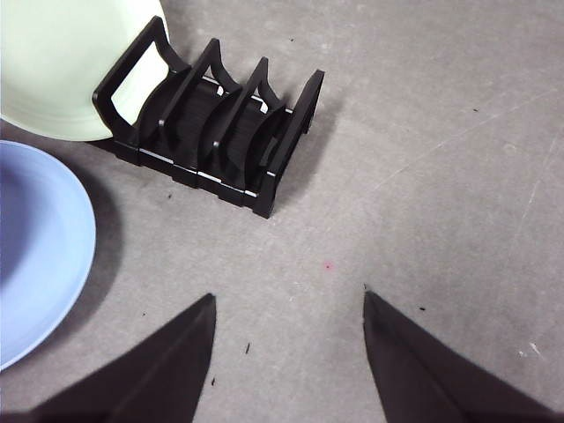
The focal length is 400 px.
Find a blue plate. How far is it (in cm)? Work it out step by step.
Pixel: (48, 226)
Endpoints: (47, 154), (47, 336)
Apparent size = 336 - 154 = 182 px
True size ≈ 15.0 cm
Distance = focal length · true size / apparent size = 400 · 15.0 / 182 = 33.0 cm
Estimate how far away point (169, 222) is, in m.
0.356
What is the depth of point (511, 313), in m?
0.358
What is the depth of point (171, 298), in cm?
32.9
